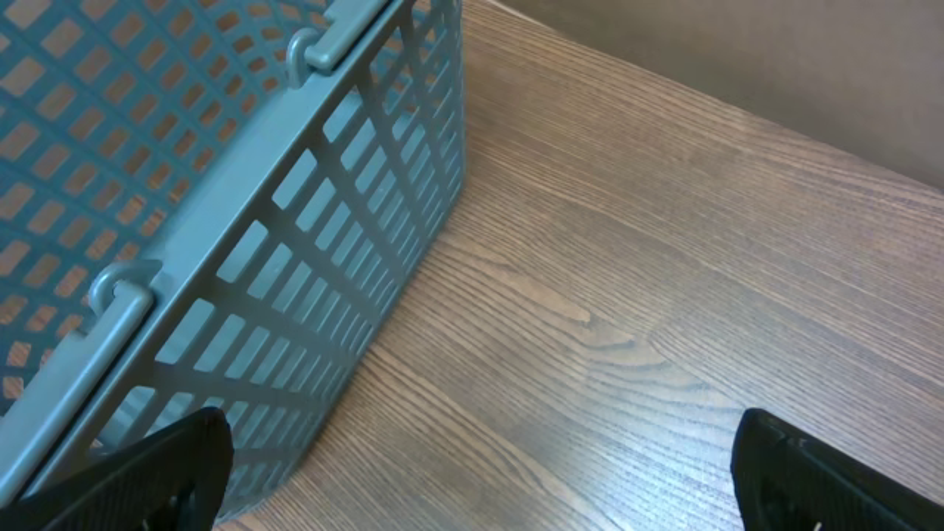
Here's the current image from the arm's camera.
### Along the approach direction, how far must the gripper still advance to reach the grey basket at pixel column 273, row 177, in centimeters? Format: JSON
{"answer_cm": 8.7}

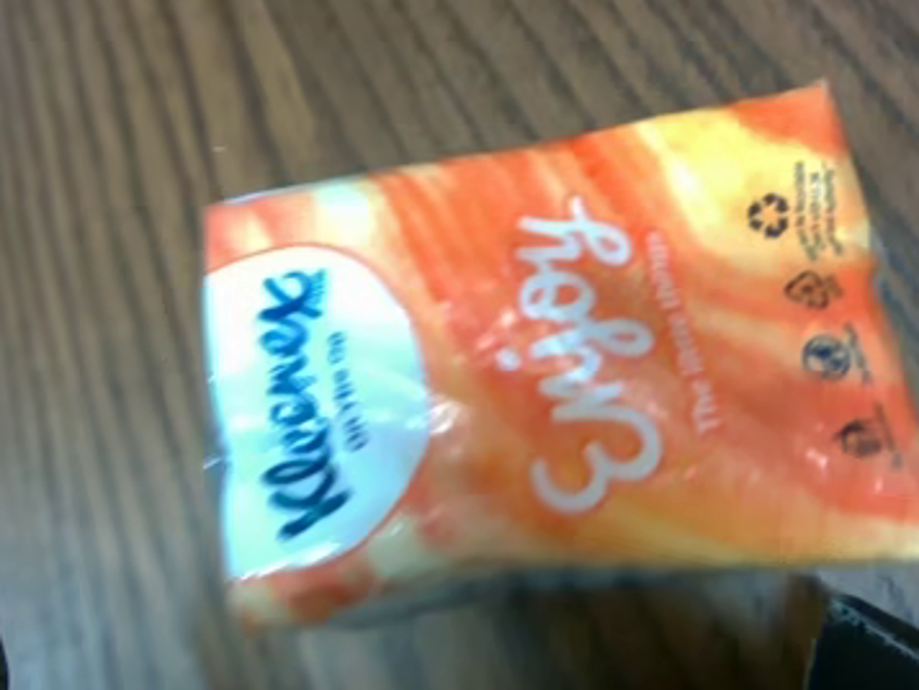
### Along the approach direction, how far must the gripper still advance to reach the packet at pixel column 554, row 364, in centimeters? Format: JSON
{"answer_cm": 0.7}

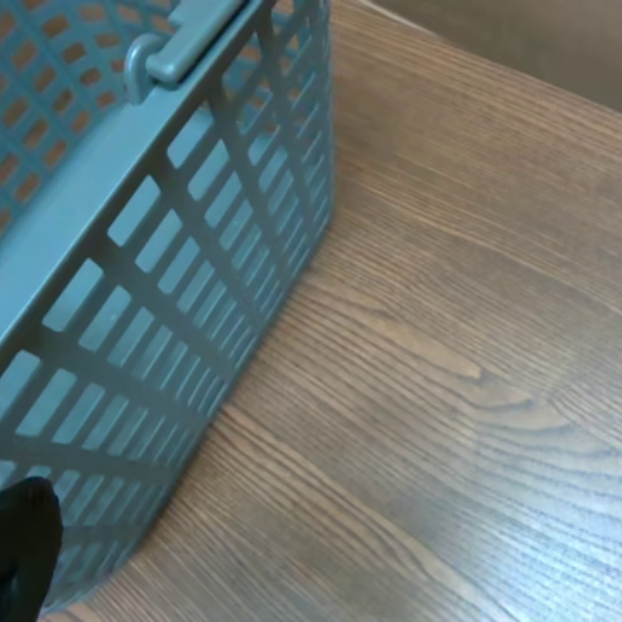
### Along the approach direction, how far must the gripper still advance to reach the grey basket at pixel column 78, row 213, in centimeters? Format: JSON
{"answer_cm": 8.2}

